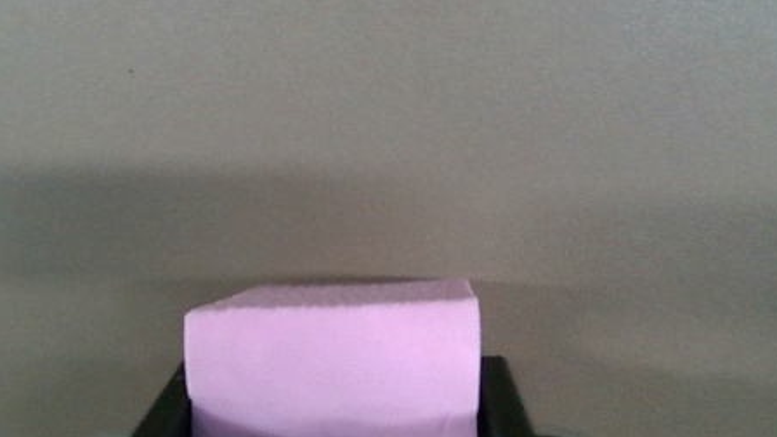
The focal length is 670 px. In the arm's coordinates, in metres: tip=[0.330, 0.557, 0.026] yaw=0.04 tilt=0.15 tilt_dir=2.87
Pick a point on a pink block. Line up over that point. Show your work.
Pink block: at (332, 413)
Going straight down, the gripper lands at: (345, 382)
Error right in the picture: about 0.005 m
Error up in the picture: about 0.012 m, ignoring height (the point only appears below the landing spot because of the viewpoint)
Picture right, in the arm's axes = (cos(yaw), sin(yaw)) = (cos(0.04), sin(0.04)) = (0.999, 0.040)
Picture up, in the arm's axes = (-sin(yaw), cos(yaw)) = (-0.040, 0.999)
Move = error right * picture right + error up * picture up = 0.005 * (0.999, 0.040) + 0.012 * (-0.040, 0.999) = (0.005, 0.012) m
Target = tip + move = (0.330, 0.557) + (0.005, 0.012) = (0.335, 0.569) m
Distance to move = sqrt(0.005^2 + 0.012^2) = 0.013 m
Lined up to begin with (within 0.02 m)? 0.013 < 0.02, so yes
